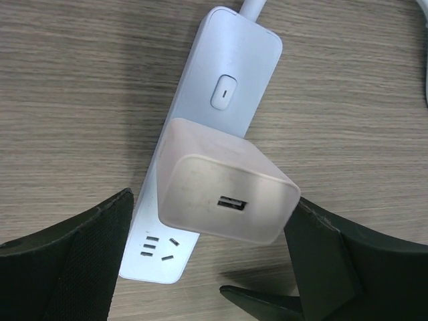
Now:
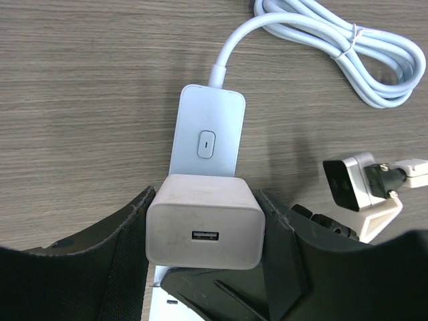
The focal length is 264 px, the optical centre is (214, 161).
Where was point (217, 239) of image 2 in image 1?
moved
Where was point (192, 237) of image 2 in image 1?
moved
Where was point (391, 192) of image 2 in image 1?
moved
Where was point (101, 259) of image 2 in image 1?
on the gripper
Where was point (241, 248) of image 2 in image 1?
moved
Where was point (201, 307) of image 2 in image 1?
moved
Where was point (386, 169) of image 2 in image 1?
moved
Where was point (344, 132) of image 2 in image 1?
[363, 120]
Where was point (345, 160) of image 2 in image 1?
moved
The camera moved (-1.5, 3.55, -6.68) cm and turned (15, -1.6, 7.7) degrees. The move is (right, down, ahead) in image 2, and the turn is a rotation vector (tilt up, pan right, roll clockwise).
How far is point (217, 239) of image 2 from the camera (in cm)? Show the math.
Match in image 1: it moved, so can't triangulate
Estimated depth ≈ 11.3 cm
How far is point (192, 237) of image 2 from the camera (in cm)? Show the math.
Match in image 1: it moved, so can't triangulate
Estimated depth ≈ 11.2 cm
